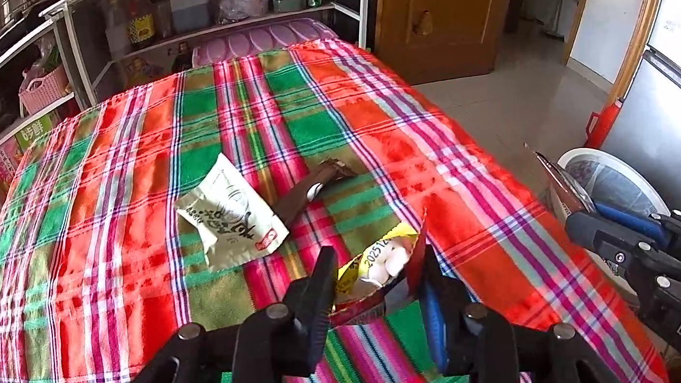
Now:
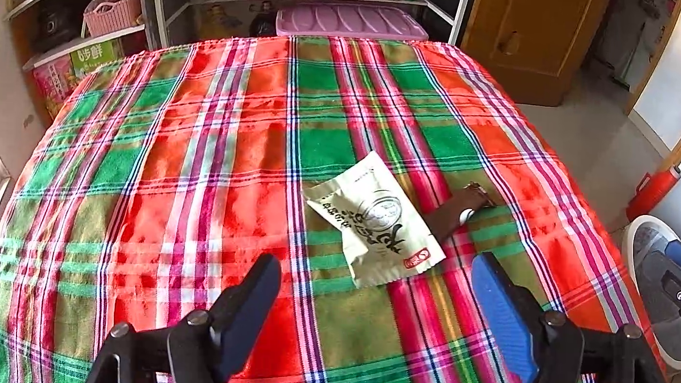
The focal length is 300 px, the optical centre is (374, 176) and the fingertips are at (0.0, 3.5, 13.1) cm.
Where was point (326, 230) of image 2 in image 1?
[193, 231]
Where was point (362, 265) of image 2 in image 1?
[215, 254]
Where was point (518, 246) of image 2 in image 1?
[386, 210]
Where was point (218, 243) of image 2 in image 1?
[119, 260]
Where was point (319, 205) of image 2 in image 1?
[184, 211]
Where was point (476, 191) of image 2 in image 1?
[333, 166]
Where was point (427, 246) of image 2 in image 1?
[273, 226]
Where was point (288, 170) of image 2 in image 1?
[170, 189]
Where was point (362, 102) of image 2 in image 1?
[236, 114]
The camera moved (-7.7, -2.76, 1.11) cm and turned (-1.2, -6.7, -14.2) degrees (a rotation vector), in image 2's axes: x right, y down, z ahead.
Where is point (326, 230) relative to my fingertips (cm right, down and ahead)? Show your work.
Same point in image 1: (193, 231)
Lens distortion: too large to triangulate
Depth ~ 17.8 cm
Right of the camera = (x - centre x) * depth / focal length = (326 - 374) * 17.8 / 300 = -2.8 cm
Down from the camera = (y - centre y) * depth / focal length = (230 - 176) * 17.8 / 300 = 3.2 cm
From the fingertips = (right, down, depth) - fingertips = (-2.8, 3.2, 17.8) - (0.0, 3.5, 13.1) = (-2.8, -0.3, 4.7) cm
Between the fingers? no
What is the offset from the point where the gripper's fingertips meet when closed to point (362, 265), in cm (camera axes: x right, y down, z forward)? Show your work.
Same point in image 1: (215, 254)
Lens distortion: too large to triangulate
Depth ~ 15.5 cm
Right of the camera = (x - centre x) * depth / focal length = (362 - 374) * 15.5 / 300 = -0.6 cm
Down from the camera = (y - centre y) * depth / focal length = (265 - 176) * 15.5 / 300 = 4.6 cm
From the fingertips = (right, down, depth) - fingertips = (-0.6, 4.6, 15.5) - (0.0, 3.5, 13.1) = (-0.6, 1.1, 2.4) cm
Between the fingers? no
